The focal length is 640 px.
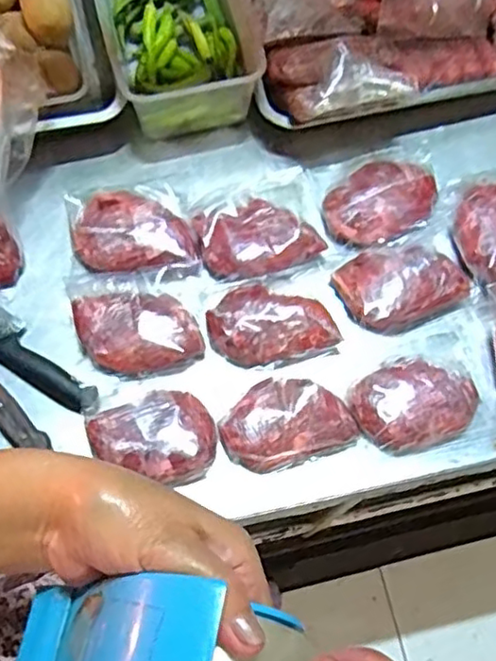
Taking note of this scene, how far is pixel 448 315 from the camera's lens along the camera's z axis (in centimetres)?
71.8

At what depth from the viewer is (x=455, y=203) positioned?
0.751m

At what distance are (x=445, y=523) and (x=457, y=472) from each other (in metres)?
0.683

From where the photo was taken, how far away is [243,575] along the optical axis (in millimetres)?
276

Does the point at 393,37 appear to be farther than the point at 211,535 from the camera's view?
Yes

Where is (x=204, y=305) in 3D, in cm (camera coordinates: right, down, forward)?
(-4.6, -2.1, 70.3)

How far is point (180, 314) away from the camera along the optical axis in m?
0.667

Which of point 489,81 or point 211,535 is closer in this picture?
point 211,535

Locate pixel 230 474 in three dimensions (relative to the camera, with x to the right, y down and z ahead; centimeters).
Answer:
(-1.7, 15.1, 64.2)

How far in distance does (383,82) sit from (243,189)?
0.179 m

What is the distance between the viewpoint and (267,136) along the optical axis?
79.2 centimetres

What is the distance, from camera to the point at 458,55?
2.602ft

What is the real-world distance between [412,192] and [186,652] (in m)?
0.606

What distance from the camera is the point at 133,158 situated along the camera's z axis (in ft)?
2.568

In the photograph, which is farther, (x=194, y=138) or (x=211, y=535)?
(x=194, y=138)

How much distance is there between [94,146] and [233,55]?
0.618ft

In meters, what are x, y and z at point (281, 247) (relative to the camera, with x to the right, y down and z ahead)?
(0.036, -0.081, 0.712)

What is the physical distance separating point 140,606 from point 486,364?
54.3 centimetres

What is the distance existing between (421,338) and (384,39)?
34.3cm

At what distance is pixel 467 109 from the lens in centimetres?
82.4

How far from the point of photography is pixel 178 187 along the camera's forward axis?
0.756 meters
